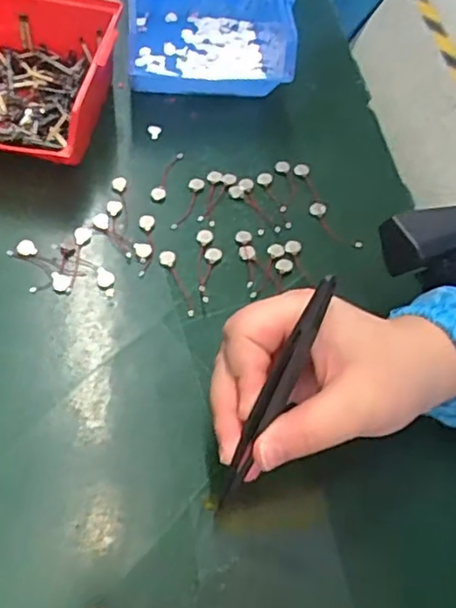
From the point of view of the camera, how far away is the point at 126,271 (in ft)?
1.212

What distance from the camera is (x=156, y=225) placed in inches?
15.30

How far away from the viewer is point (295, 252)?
0.396 meters

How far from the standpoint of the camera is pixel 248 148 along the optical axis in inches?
17.12

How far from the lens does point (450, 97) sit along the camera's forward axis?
4.475 feet

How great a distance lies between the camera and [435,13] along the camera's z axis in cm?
152.4

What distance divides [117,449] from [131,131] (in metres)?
0.230

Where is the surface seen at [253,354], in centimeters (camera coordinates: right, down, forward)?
(1.0, 2.2, 27.8)

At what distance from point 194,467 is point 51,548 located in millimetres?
80

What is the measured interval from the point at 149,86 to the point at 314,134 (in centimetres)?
13.0

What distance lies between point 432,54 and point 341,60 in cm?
117.0

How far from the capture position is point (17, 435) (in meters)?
0.314

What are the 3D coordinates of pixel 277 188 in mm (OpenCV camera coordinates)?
(34, -81, 420)

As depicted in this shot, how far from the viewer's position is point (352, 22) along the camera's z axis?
829 mm

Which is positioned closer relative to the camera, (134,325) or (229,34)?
(134,325)

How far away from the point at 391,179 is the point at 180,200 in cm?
15.6

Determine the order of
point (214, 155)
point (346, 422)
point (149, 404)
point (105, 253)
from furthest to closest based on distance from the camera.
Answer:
point (214, 155) → point (105, 253) → point (149, 404) → point (346, 422)

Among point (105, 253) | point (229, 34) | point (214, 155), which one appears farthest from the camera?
point (229, 34)

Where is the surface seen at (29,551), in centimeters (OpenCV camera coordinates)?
(-9.6, 11.8, 29.3)

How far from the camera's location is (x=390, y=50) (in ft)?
4.837

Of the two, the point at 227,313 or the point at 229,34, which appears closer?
the point at 227,313

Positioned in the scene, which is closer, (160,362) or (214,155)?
(160,362)

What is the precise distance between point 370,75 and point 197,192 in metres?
1.217
